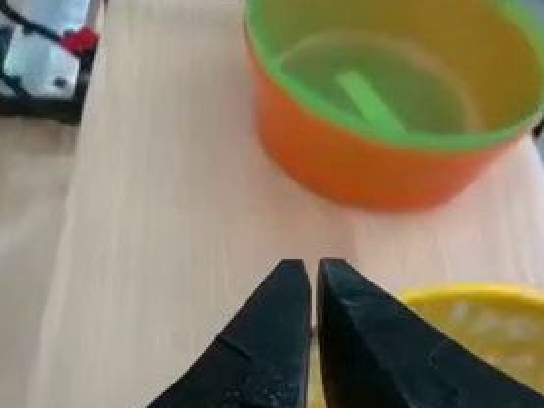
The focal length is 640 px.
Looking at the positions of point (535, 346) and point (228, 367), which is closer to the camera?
point (228, 367)

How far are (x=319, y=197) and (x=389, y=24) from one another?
87mm

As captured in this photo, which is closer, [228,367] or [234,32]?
[228,367]

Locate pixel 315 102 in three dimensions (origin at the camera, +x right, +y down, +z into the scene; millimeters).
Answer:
(13, -32, 202)

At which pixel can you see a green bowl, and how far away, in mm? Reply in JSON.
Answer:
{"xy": [403, 69], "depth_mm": 273}

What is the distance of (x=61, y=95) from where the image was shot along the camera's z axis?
1.400 ft

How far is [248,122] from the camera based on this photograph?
261 mm

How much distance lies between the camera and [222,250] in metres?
0.22

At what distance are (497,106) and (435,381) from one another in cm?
20.4

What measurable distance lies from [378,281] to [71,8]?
1.177 ft

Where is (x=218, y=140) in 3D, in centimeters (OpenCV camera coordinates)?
(-2.1, -2.5, 25.3)

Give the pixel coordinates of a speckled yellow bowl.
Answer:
(523,375)

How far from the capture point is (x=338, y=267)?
103mm

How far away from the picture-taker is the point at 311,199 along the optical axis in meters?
0.24

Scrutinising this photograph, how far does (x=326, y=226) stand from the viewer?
0.768ft

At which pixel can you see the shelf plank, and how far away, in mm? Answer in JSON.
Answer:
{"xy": [152, 230], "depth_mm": 224}

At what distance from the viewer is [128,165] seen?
0.791ft

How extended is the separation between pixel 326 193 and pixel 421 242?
3.9 centimetres

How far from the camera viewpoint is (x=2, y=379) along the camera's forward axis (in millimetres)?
330

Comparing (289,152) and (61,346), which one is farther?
(289,152)
